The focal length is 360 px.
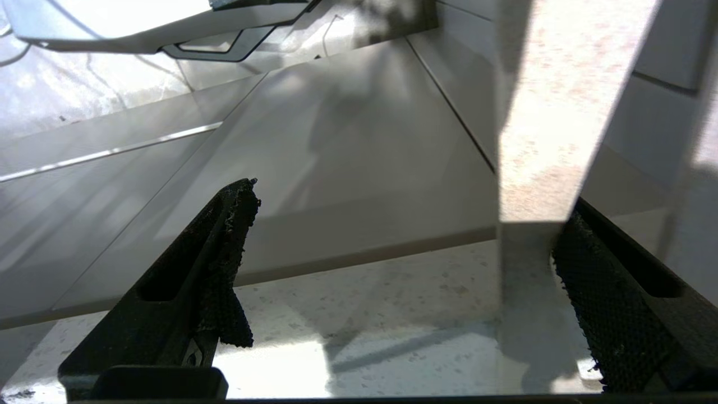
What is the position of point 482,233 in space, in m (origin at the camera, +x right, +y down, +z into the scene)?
(0.070, 0.016, 0.199)

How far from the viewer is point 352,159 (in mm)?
324

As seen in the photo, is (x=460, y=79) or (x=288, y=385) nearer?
(x=288, y=385)

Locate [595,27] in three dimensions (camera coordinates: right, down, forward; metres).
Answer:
(0.045, -0.033, 0.066)

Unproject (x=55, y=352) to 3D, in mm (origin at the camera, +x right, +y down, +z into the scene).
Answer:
(-140, 68, 169)

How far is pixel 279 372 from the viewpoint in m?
0.13

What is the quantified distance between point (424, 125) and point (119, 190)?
33.7 cm

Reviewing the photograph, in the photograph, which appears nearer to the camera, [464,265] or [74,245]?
[464,265]

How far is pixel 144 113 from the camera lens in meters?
0.80

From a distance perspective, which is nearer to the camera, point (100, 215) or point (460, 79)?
point (100, 215)

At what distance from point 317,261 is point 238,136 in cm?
30.8

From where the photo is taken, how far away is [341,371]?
134 mm

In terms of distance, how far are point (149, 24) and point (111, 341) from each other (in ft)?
2.42

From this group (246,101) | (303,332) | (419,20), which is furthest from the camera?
(419,20)

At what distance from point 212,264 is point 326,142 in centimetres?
29.2

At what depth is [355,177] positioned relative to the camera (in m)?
0.29

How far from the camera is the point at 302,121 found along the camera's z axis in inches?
17.78

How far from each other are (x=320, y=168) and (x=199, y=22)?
19.35 inches

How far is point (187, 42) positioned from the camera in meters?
0.69

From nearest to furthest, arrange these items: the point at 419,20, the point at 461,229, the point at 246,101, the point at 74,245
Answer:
the point at 461,229 → the point at 74,245 → the point at 246,101 → the point at 419,20

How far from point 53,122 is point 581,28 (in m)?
1.23

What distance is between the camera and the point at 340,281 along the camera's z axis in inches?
6.14

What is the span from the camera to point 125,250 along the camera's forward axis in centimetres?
27.9
